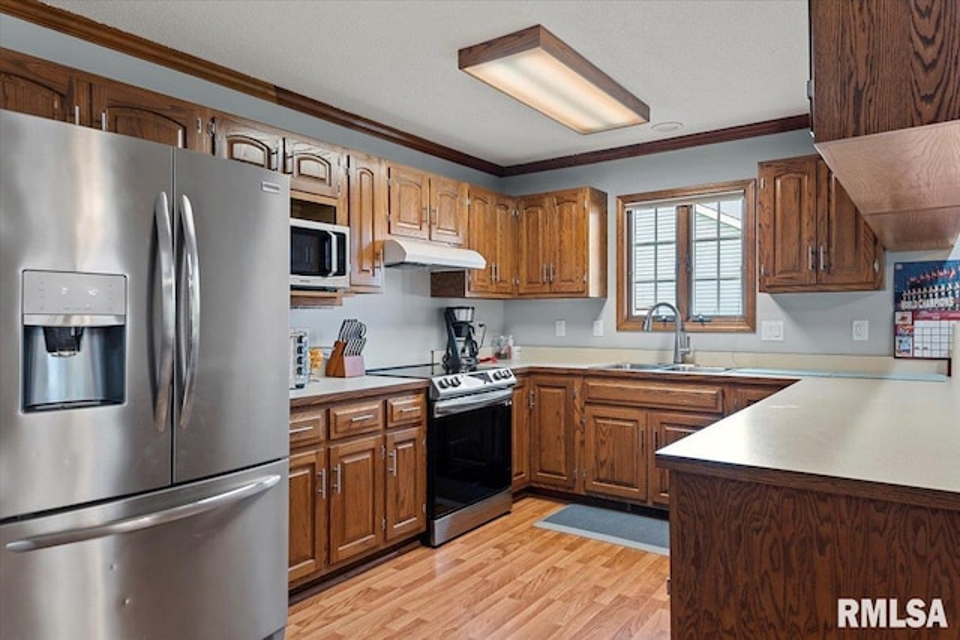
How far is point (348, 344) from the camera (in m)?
3.494
